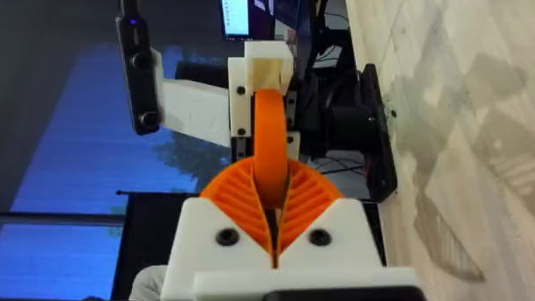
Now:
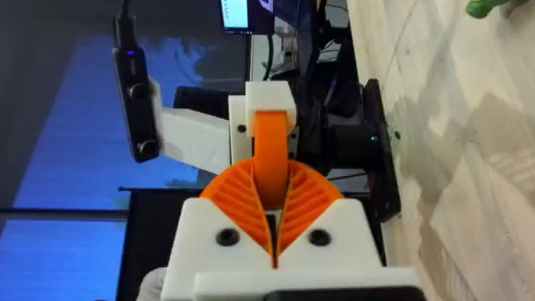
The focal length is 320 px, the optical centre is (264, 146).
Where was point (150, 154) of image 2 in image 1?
[151, 126]
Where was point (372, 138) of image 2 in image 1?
[369, 119]
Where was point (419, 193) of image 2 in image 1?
[414, 166]
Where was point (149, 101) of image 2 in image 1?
[150, 71]
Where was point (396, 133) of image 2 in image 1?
[392, 112]
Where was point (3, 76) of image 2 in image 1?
[6, 80]
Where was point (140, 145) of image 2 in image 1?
[141, 117]
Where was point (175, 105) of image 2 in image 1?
[176, 76]
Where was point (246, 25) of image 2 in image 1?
[246, 32]
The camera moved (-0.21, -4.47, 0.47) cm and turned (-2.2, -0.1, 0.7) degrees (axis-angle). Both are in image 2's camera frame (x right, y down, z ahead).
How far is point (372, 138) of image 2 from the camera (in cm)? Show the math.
In image 1: (369, 119)
Lens distortion: small
Without the rotation = (369, 119) rotated by (2.2, 0.1, -0.7) degrees = (370, 105)
Parallax in y = 105 - 138 = -33 px
Pixels from centre = 105 - 146 = -41 px
Depth = (focal length * move down - pixels from centre * move ahead) / parallax = (320 * (-4.47) - (-41) * 0.47) / (-33) = (-1430.4 - (-19.27)) / (-33) = -1411.13 / (-33) = 42.8 cm
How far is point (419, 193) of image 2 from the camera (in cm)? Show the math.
In image 1: (414, 166)
Lens distortion: small
Without the rotation = (414, 166) rotated by (2.2, 0.1, -0.7) degrees = (415, 152)
Parallax in y = 152 - 193 = -41 px
Pixels from centre = 152 - 146 = 6 px
Depth = (focal length * move down - pixels from centre * move ahead) / parallax = (320 * (-4.47) - 6 * 0.47) / (-41) = (-1430.4 - 2.82) / (-41) = -1433.22 / (-41) = 35.0 cm
